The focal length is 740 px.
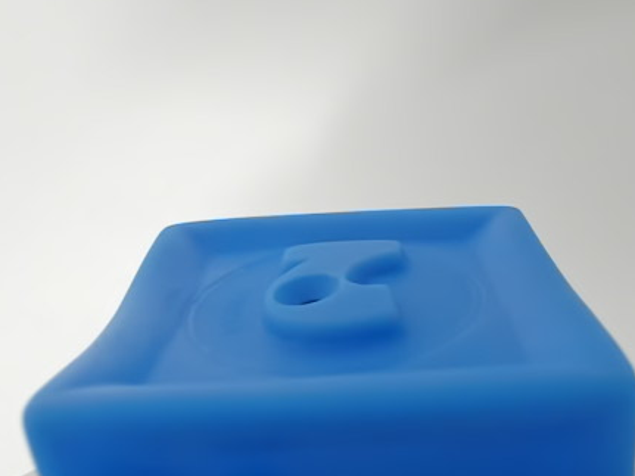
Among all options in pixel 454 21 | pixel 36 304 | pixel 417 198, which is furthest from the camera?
pixel 36 304

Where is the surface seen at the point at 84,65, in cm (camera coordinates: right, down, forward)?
(-7.7, -5.7, 25.1)

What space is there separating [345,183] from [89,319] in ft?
0.353

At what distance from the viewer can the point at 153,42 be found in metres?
0.247

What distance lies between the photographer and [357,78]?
9.71 inches

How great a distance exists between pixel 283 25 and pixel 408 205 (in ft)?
0.243

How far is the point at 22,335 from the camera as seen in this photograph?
28.5cm

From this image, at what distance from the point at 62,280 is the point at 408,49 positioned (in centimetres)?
14.8

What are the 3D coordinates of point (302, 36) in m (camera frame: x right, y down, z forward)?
(-0.005, -0.066, 0.243)

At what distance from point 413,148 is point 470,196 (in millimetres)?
27

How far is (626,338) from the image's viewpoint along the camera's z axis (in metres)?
0.269

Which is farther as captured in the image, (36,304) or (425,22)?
(36,304)

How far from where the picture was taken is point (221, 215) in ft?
0.869

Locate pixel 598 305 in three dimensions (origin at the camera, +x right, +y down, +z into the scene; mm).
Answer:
(102, 25, 266)

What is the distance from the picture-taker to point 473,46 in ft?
0.790

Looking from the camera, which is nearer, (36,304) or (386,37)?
(386,37)

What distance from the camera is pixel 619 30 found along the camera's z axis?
23.6 cm

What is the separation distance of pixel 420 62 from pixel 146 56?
0.090 meters

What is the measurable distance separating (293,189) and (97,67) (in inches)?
2.99

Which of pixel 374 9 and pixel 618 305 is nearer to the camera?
pixel 374 9

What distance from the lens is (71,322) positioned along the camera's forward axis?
282mm

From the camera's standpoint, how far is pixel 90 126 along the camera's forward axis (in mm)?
258

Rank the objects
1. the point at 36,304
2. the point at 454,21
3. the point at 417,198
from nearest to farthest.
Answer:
the point at 454,21
the point at 417,198
the point at 36,304
